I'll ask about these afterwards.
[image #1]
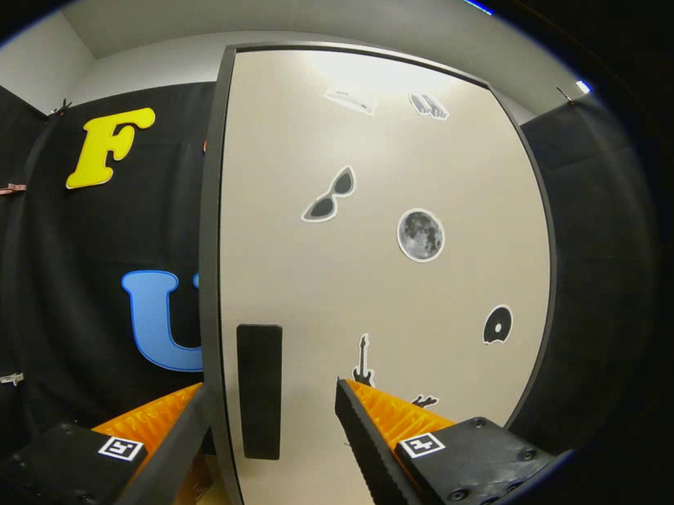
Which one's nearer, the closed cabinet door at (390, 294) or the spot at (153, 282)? the closed cabinet door at (390, 294)
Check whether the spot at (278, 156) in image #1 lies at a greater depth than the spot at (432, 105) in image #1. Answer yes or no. no
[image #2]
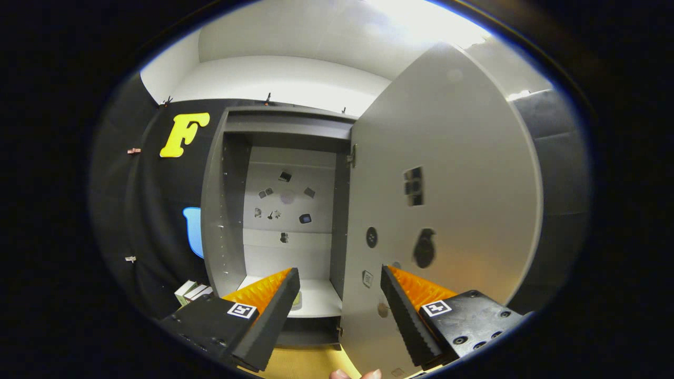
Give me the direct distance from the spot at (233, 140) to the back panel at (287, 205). ~34.4 centimetres
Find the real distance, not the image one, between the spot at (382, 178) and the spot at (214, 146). ~36.2 centimetres
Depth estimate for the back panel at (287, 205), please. ~64.3 centimetres
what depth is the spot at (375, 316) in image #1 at ~21.4 centimetres
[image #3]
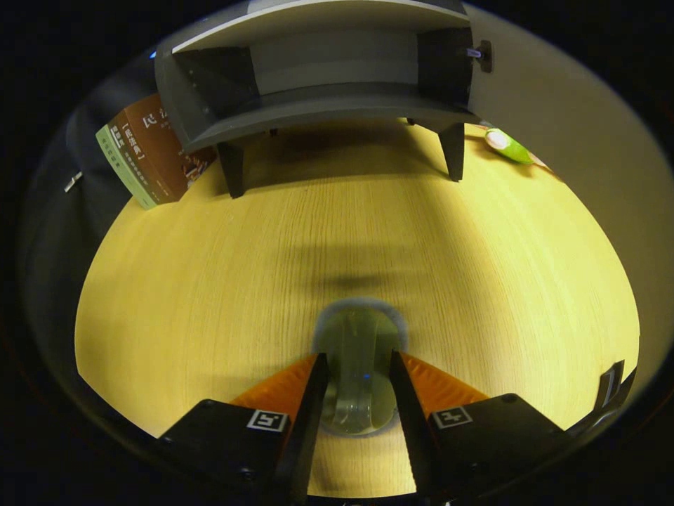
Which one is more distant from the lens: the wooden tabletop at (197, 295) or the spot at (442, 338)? the wooden tabletop at (197, 295)
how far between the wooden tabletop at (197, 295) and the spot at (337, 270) ~17.2 centimetres
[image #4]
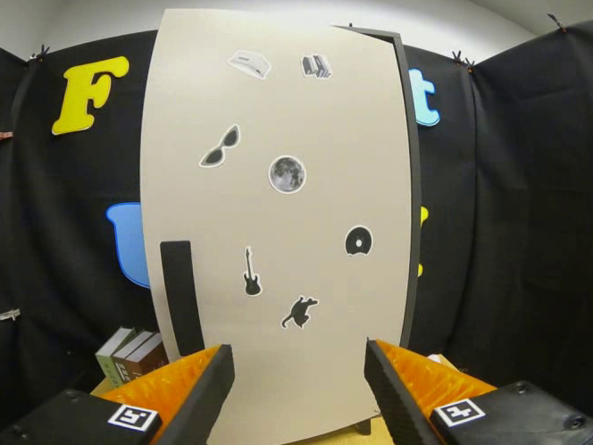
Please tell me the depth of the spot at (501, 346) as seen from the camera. ~100.1 centimetres
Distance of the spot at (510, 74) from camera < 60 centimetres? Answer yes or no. no
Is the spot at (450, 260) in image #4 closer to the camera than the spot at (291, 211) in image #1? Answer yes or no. no
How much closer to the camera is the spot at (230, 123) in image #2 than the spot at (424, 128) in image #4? 78.6 centimetres
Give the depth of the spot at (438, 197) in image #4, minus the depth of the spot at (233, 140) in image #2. 76.5 centimetres
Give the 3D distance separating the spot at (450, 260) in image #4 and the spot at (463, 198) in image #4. ~33.6 centimetres
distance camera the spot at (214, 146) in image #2 ~29.4 centimetres
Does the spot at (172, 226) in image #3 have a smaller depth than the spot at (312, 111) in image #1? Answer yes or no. no
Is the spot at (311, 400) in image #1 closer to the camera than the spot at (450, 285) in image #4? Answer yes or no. yes
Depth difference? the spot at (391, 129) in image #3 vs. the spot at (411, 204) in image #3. ~15.5 centimetres
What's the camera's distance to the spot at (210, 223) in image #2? ~31.3 centimetres
